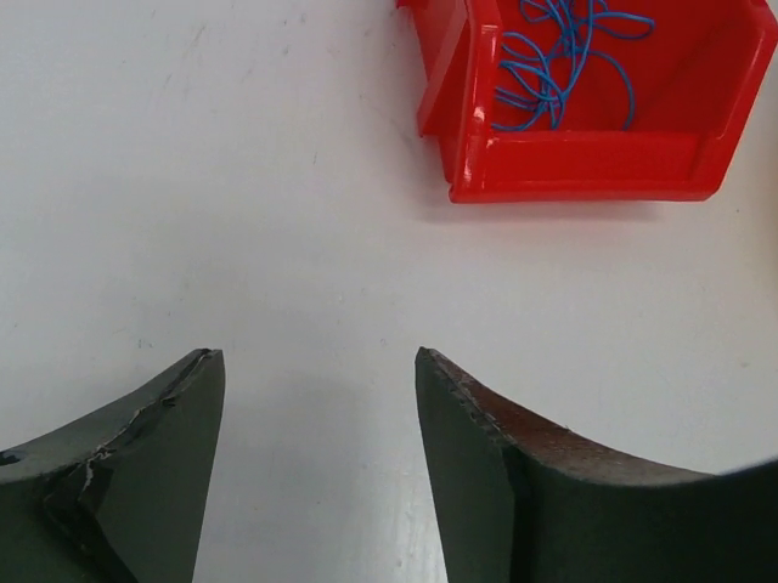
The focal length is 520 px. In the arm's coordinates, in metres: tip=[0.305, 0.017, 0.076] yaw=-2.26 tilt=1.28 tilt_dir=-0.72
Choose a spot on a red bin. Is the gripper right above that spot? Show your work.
Red bin: pixel (697, 63)
Going straight down, the gripper lands at: (301, 412)
Gap right in the image ≈ 0.163 m
Gap up in the image ≈ 0.141 m
Image right, in the arm's axes = (cos(yaw), sin(yaw)) = (cos(-2.26), sin(-2.26)) = (-0.636, -0.772)
Image up, in the arm's axes = (-sin(yaw), cos(yaw)) = (0.772, -0.636)
Move = gap right × image right + gap up × image up = 0.163 × (-0.636, -0.772) + 0.141 × (0.772, -0.636) = (0.005, -0.216) m
New position = tip + move = (0.305, 0.017) + (0.005, -0.216) = (0.310, -0.199) m
Length of the move = √(0.005² + (-0.216)²) = 0.216 m
Lined up (within 0.02 m)? 0.216 ≥ 0.02, so no
